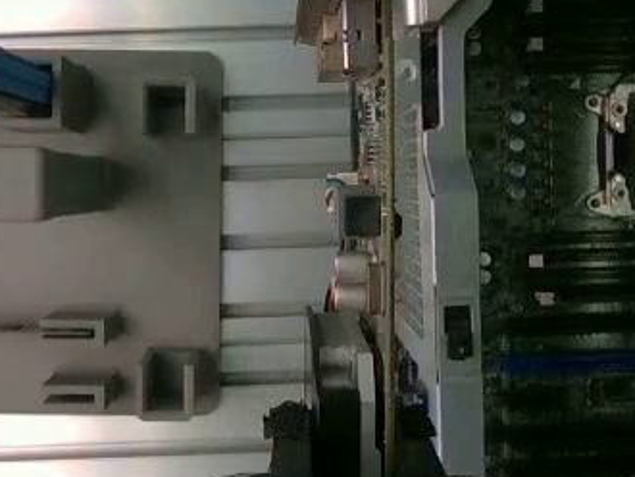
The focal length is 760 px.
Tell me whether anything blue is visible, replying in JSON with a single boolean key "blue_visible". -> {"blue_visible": true}
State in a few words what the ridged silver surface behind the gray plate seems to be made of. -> Metal, probably aluminum
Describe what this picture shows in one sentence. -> A gripper reaches toward an edge-on circuit board beside a metal bracket, with a gray plate of raised square and slotted holders on the left and a dark circuit board on the right.
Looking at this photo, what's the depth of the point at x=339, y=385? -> 5.7 in.
